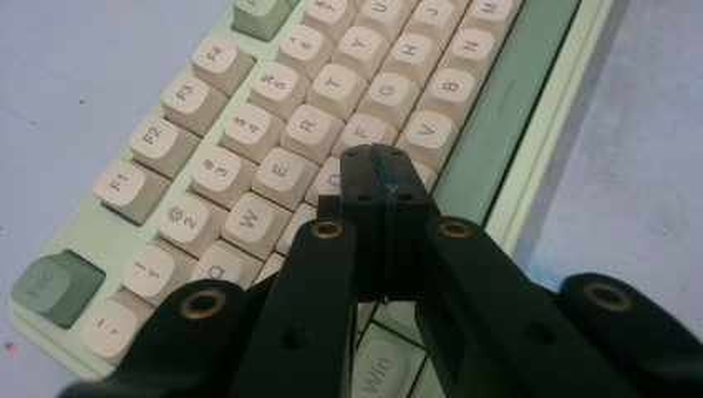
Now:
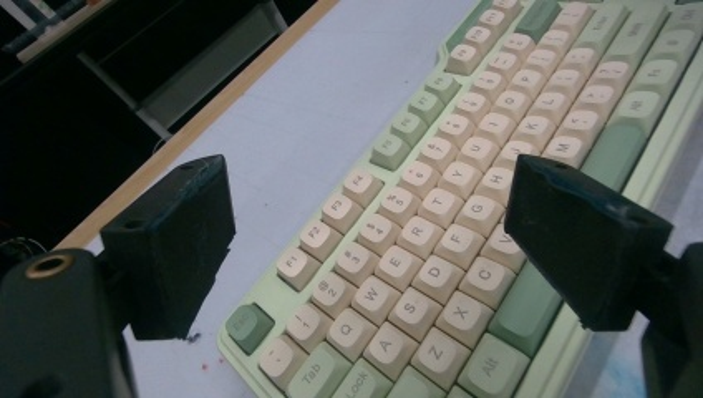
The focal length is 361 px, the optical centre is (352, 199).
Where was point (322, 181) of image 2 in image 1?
[166, 65]
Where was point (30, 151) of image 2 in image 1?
out of view
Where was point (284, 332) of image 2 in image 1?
[121, 288]
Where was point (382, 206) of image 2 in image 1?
[254, 92]
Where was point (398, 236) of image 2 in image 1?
[281, 133]
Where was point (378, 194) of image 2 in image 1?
[248, 76]
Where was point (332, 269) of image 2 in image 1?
[188, 188]
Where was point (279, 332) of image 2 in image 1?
[112, 290]
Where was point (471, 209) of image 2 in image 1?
[380, 92]
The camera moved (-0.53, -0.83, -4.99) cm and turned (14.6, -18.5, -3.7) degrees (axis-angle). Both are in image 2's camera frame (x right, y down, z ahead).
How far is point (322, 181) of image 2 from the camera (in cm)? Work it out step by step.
Match in image 1: (166, 65)
Lens distortion: small
Corrected for the turn = (166, 65) rotated by (-14.6, 18.5, 3.7) degrees = (308, 164)
Shift in y = 164 - 181 = -17 px
Pixels from centre = 164 - 199 = -35 px
Depth = (focal length * move down - pixels from centre * move ahead) / shift = (361 * (-0.83) - (-35) * (-4.99)) / (-17) = (-299.63 - 174.65) / (-17) = -474.28 / (-17) = 27.9 cm
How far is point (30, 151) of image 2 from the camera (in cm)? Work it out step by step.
Match in image 1: out of view, so can't triangulate
Depth ≈ 135.7 cm
